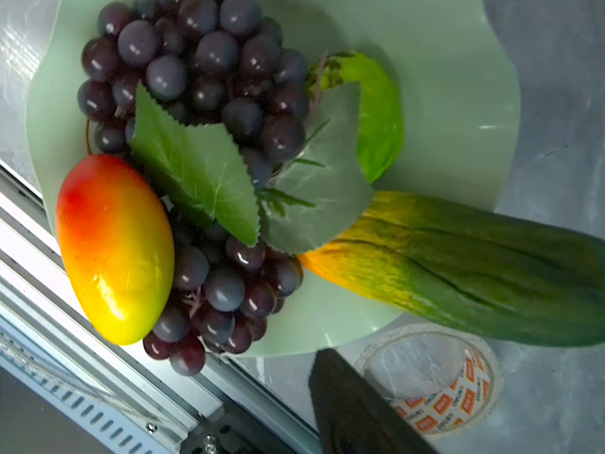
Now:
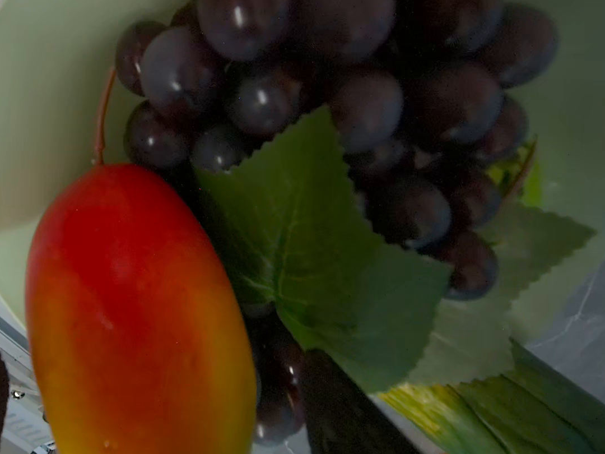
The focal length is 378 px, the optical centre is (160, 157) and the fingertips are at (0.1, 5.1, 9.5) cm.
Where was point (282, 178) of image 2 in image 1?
[147, 123]
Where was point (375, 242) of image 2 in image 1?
[182, 128]
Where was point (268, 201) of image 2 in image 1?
[152, 140]
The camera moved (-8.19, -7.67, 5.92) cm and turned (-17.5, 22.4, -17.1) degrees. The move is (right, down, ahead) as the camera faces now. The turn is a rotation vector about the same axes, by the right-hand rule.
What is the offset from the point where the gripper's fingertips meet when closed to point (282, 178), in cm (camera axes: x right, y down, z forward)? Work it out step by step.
Match in image 1: (147, 123)
Lens distortion: small
Without the rotation = (147, 123) rotated by (17.5, -22.4, 17.1) degrees = (15, -38)
Shift in x = 15 - 282 = -267 px
Pixels from centre = 15 - 160 = -145 px
Depth = (focal length * move right - pixels from centre * move ahead) / shift = (378 * (-8.19) - (-145) * 5.92) / (-267) = (-3095.82 - (-858.4)) / (-267) = -2237.42 / (-267) = 8.4 cm
Right of the camera = (x - centre x) * depth / focal length = (282 - 160) * 8.4 / 378 = 2.7 cm
Down from the camera = (y - centre y) * depth / focal length = (178 - 157) * 8.4 / 378 = 0.5 cm
From the fingertips = (right, down, depth) - fingertips = (2.7, 0.5, 8.4) - (0.1, 5.1, 9.5) = (2.6, -4.6, -1.1) cm
Between the fingers? no
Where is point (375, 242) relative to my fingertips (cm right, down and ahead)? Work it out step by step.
Match in image 1: (182, 128)
Lens distortion: small
Without the rotation = (182, 128) rotated by (17.5, -22.4, 17.1) degrees = (54, -14)
Shift in x = 54 - 375 = -321 px
Pixels from centre = 54 - 160 = -106 px
Depth = (focal length * move right - pixels from centre * move ahead) / shift = (378 * (-8.19) - (-106) * 5.92) / (-321) = (-3095.82 - (-627.52)) / (-321) = -2468.3 / (-321) = 7.7 cm
Right of the camera = (x - centre x) * depth / focal length = (375 - 160) * 7.7 / 378 = 4.4 cm
Down from the camera = (y - centre y) * depth / focal length = (242 - 157) * 7.7 / 378 = 1.7 cm
From the fingertips = (right, down, depth) - fingertips = (4.4, 1.7, 7.7) - (0.1, 5.1, 9.5) = (4.3, -3.4, -1.8) cm
Between the fingers? no
